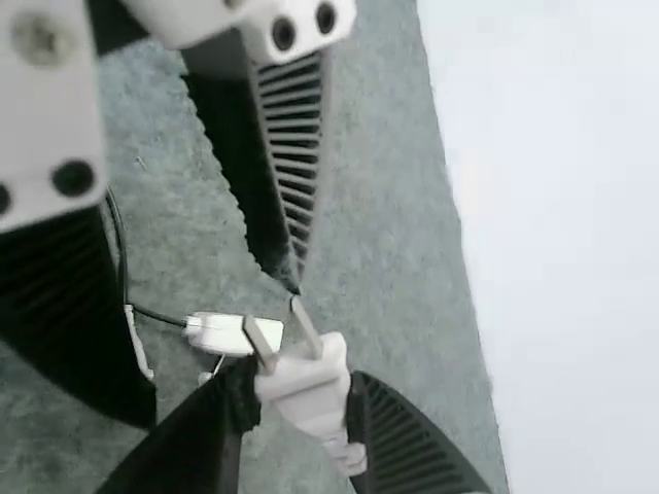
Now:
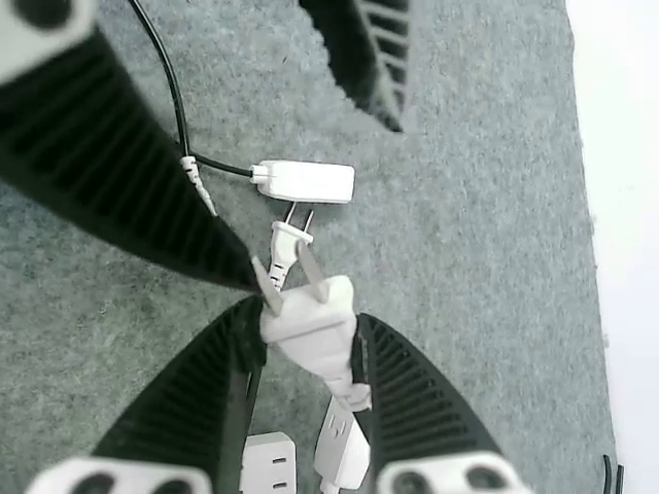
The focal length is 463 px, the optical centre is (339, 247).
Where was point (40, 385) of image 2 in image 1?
out of view
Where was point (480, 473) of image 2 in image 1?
on the gripper
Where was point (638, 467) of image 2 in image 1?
out of view
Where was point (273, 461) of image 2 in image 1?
out of view
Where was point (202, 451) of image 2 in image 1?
on the gripper
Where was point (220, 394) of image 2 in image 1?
on the gripper
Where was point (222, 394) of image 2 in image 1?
on the gripper
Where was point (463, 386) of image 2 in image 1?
hidden
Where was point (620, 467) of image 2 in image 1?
out of view
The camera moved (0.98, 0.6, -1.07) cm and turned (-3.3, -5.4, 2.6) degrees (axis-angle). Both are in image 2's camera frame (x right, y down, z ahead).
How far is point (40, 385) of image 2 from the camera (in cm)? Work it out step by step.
Match in image 1: out of view, so can't triangulate
Estimated depth ≈ 19.9 cm
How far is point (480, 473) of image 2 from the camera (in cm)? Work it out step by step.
Match in image 1: it moves with the camera, so can't triangulate
Estimated depth ≈ 7.3 cm
